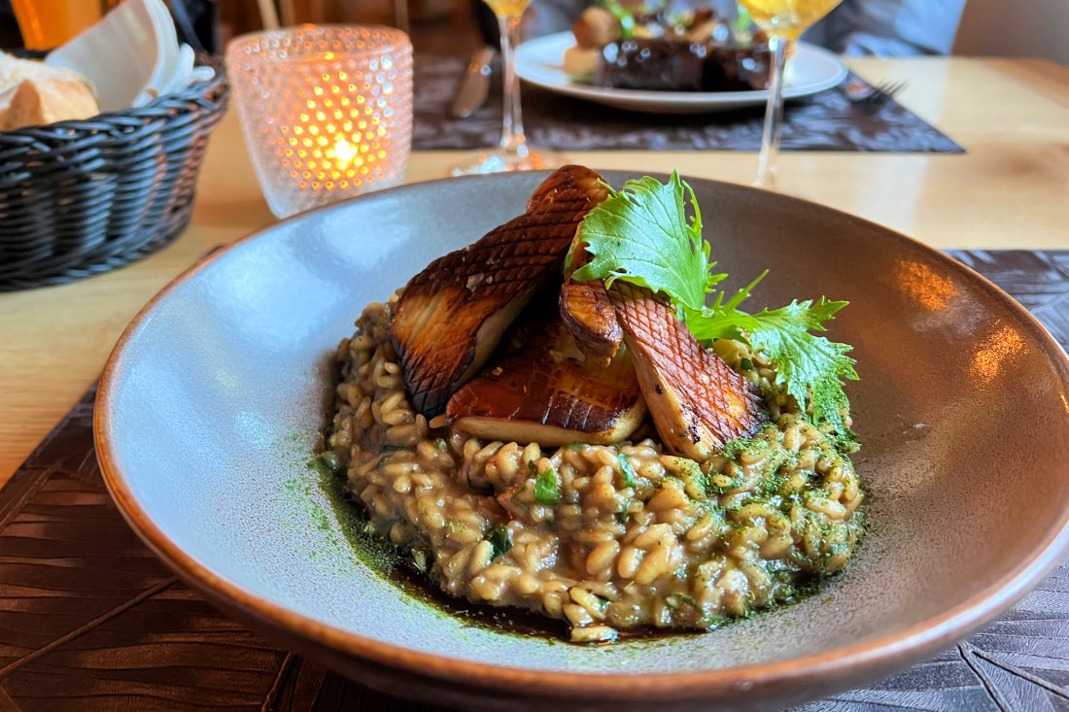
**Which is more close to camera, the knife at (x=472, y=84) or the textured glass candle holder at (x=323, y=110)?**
The textured glass candle holder, by the look of it.

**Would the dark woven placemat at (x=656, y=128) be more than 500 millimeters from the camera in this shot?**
Yes

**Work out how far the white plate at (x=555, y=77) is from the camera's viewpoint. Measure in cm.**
I'd estimate 80.8 centimeters.

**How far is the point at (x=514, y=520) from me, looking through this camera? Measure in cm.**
The point at (x=514, y=520) sits about 38.7 centimeters away.

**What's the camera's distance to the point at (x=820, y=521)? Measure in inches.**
The camera is 15.1 inches from the point at (x=820, y=521).

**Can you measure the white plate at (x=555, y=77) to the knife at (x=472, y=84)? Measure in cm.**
Roughly 6.0 centimeters.

